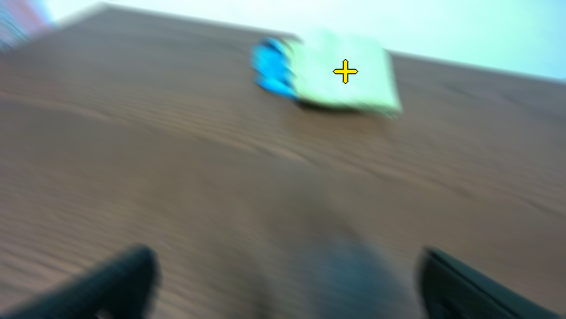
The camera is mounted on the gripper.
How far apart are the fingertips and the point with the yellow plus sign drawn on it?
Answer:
13.1 inches
